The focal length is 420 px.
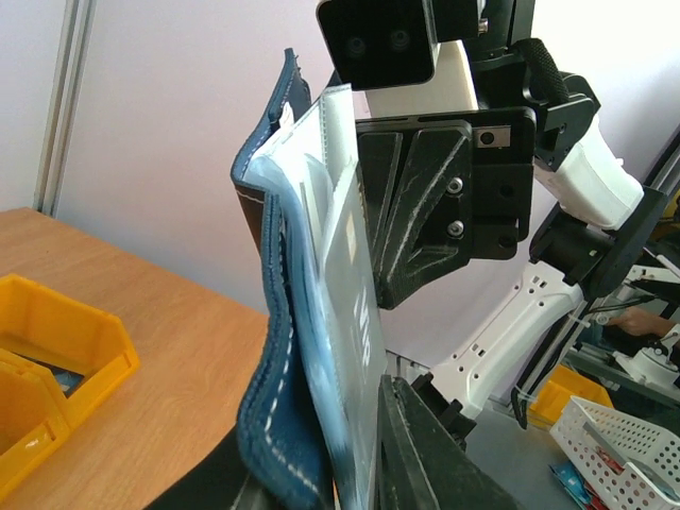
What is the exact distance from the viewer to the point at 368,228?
0.149m

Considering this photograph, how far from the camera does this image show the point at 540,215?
701 millimetres

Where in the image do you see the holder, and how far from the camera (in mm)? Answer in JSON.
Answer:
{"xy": [282, 404], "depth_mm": 65}

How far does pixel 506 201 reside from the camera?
0.628 ft

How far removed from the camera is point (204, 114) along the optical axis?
74.1cm

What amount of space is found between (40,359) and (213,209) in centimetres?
38.2

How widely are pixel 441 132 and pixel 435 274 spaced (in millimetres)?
58

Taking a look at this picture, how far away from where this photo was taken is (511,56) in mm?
253

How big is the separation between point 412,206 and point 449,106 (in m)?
0.066

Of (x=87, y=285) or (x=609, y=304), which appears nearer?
(x=87, y=285)

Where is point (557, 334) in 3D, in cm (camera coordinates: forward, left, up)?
(76.3, -40.7, -15.2)

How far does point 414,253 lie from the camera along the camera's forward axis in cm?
17.4

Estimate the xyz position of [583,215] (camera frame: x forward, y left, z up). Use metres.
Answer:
(0.416, -0.249, 0.037)

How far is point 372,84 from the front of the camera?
0.180 m

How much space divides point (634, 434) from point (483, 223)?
2.596ft

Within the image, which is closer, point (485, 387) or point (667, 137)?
point (485, 387)

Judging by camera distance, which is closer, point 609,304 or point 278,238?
point 278,238

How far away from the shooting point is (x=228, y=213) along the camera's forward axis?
2.580 feet
